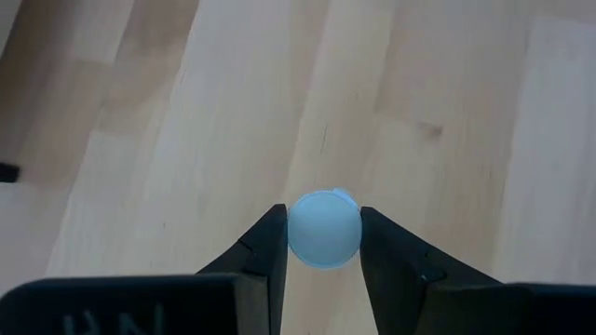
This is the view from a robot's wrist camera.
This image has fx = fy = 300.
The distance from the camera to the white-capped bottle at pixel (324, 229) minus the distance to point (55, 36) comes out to -115 mm.
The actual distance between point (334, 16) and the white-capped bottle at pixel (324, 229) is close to 172 mm.
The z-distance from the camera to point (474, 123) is 201 mm.
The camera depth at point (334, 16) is 213 mm.
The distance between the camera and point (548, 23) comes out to 208 mm.
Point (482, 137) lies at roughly 199 mm from the camera.
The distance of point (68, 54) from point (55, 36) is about 17 mm.
